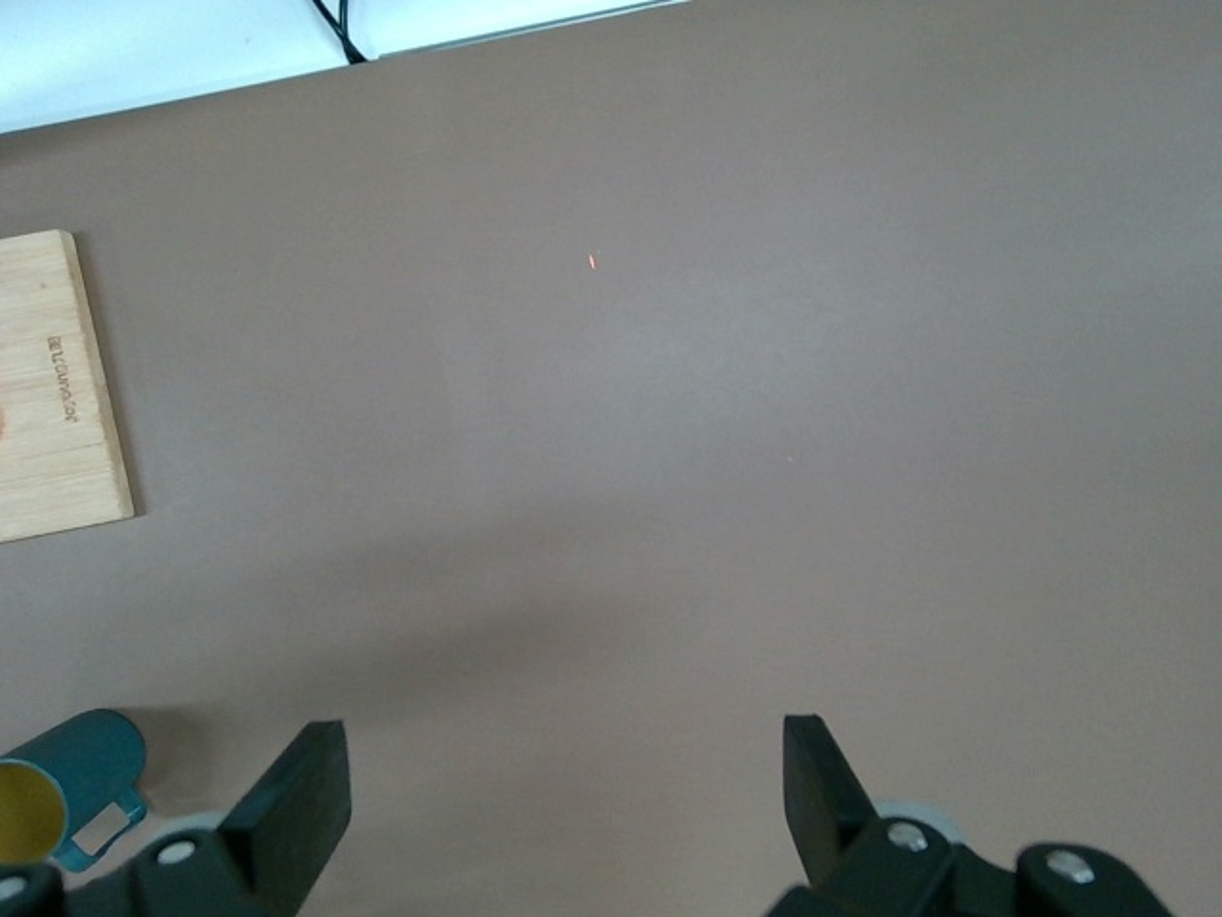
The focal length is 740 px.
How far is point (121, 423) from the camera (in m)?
0.60
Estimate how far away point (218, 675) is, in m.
0.62
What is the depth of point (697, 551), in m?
0.61
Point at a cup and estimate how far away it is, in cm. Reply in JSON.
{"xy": [83, 765], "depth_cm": 55.5}
